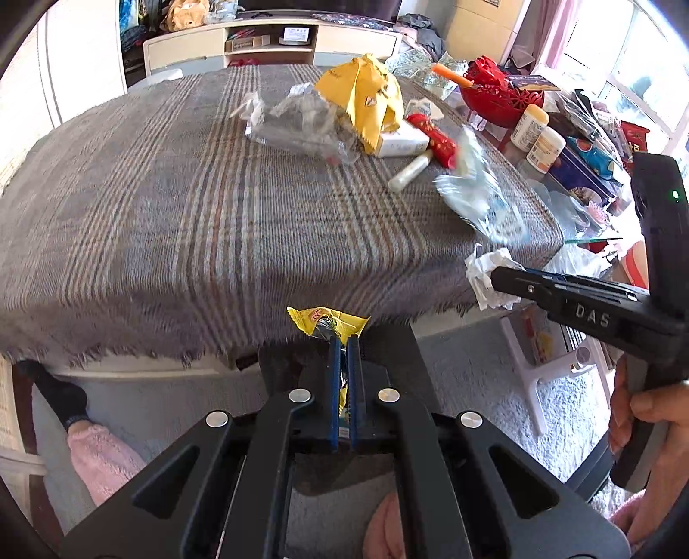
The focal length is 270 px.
Could you check if the spot at pixel (224, 201) is closer to the camera than 90 millimetres? no
Who's closer to the camera, the red basket or the spot at pixel (349, 327)? spot at pixel (349, 327)
For this image, determine the depth of the yellow bag @ (362, 99). Answer in millimeters. 197
is there a plaid-covered table here yes
